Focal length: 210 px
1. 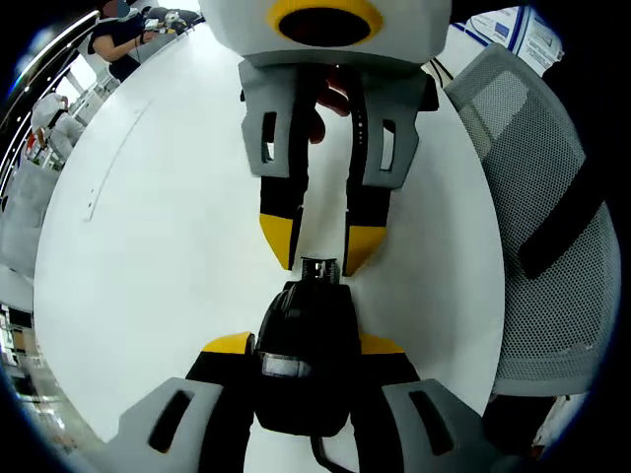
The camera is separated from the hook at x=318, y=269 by 15.5 centimetres.
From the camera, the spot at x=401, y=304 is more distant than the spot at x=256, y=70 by 7.6 centimetres.
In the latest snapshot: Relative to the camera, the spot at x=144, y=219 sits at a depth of 19.1 centimetres.
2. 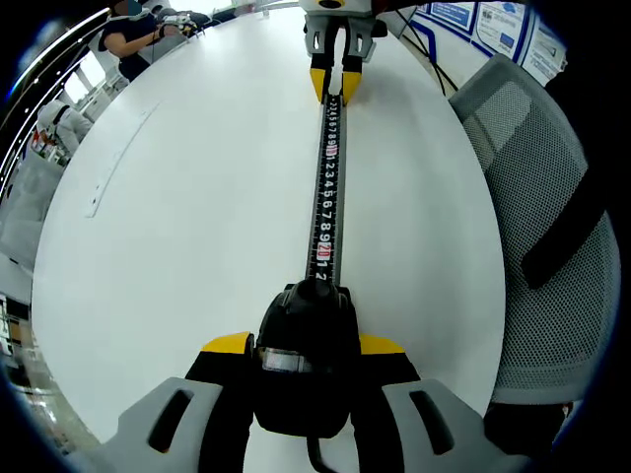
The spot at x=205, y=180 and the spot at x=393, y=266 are 20.9 centimetres apart.
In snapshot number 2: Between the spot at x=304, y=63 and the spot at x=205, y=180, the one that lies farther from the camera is the spot at x=304, y=63.
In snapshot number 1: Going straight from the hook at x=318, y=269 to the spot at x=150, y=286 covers 17.5 centimetres.
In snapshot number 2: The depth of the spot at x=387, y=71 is 27.1 centimetres.
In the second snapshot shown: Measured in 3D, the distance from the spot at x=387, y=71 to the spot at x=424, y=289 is 37.9 centimetres.
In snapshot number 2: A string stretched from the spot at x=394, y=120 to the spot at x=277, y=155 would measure 15.6 centimetres.
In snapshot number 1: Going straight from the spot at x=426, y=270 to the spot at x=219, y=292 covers 17.5 centimetres.
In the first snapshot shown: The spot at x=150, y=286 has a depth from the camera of 16.7 centimetres.
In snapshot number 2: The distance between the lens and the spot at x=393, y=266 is 16.0 centimetres.
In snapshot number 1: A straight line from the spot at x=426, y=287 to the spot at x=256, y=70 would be 18.8 centimetres long.
